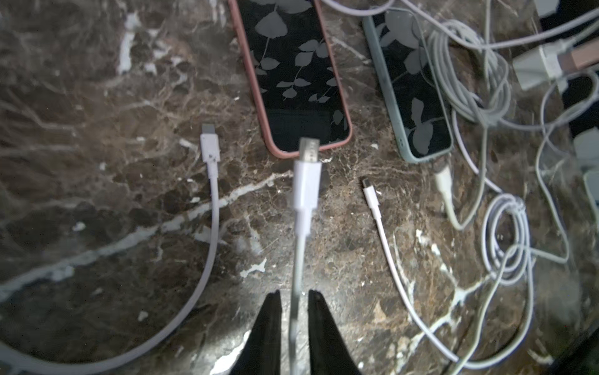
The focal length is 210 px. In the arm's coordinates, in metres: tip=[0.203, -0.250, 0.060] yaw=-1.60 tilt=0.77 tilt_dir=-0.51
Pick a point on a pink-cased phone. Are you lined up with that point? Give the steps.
Pink-cased phone: at (281, 154)
Spot straight below the gripper: (294, 300)
Gap right in the image ≈ 0.009 m (measured in the arm's xy plane; from this camera angle, the point appears left of the landing spot)
Gap up in the image ≈ 0.078 m
Image right, in the arm's axes = (cos(yaw), sin(yaw)) = (cos(-1.60), sin(-1.60)) = (-0.029, -1.000)
Image up, in the arm's axes = (-sin(yaw), cos(yaw)) = (1.000, -0.029)
Move = gap right × image right + gap up × image up = 0.009 × (-0.029, -1.000) + 0.078 × (1.000, -0.029) = (0.078, -0.011) m
Target = tip + move = (0.203, -0.250) + (0.078, -0.011) = (0.281, -0.261) m
Distance to move = √(0.078² + (-0.011)²) = 0.079 m
Lined up (within 0.02 m)? 0.079 ≥ 0.02, so no
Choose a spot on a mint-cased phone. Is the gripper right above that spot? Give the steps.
Mint-cased phone: at (416, 110)
Spot straight below the gripper: (294, 300)
Gap right in the image ≈ 0.148 m
Gap up in the image ≈ 0.137 m
Image right, in the arm's axes = (cos(yaw), sin(yaw)) = (cos(-1.60), sin(-1.60)) = (-0.029, -1.000)
Image up, in the arm's axes = (-sin(yaw), cos(yaw)) = (1.000, -0.029)
Move = gap right × image right + gap up × image up = 0.148 × (-0.029, -1.000) + 0.137 × (1.000, -0.029) = (0.133, -0.152) m
Target = tip + move = (0.203, -0.250) + (0.133, -0.152) = (0.336, -0.402) m
Distance to move = √(0.133² + (-0.152)²) = 0.202 m
Lined up (within 0.02 m)? 0.202 ≥ 0.02, so no
